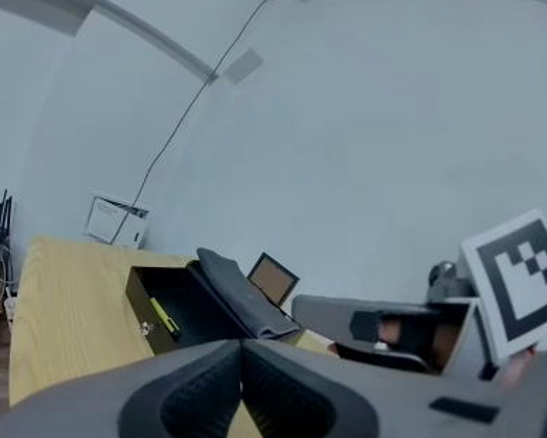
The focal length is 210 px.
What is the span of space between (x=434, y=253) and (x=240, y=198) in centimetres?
62.5

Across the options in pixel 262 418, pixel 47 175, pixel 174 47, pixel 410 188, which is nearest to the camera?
pixel 262 418

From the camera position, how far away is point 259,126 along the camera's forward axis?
0.835 meters

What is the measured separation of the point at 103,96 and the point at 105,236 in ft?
2.116

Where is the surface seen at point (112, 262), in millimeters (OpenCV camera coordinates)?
(-343, 92, 372)

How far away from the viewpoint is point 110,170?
0.801 metres

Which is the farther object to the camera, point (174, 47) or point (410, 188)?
point (174, 47)

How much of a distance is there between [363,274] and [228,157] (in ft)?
2.238

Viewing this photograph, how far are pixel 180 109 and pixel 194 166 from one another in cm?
29.6

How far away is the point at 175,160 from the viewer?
1.016m

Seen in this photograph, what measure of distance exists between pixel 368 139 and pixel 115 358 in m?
0.753

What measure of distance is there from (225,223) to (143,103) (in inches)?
26.65

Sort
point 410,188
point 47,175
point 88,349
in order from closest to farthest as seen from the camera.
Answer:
point 88,349, point 410,188, point 47,175

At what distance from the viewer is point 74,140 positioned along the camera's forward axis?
25.09 inches

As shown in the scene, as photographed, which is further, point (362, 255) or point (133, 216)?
point (133, 216)

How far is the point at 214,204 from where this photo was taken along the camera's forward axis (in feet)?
2.806

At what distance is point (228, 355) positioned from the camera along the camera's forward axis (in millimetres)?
86

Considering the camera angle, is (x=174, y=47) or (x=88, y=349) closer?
(x=88, y=349)

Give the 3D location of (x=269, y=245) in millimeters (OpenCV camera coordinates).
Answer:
(-13, 84, 687)

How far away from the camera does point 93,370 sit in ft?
0.525

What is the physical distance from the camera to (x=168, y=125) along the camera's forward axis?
919 millimetres

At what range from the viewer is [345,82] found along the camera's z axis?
68.2cm

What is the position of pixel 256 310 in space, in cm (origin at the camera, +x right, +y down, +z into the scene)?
(-2.6, 15.9, 35.2)
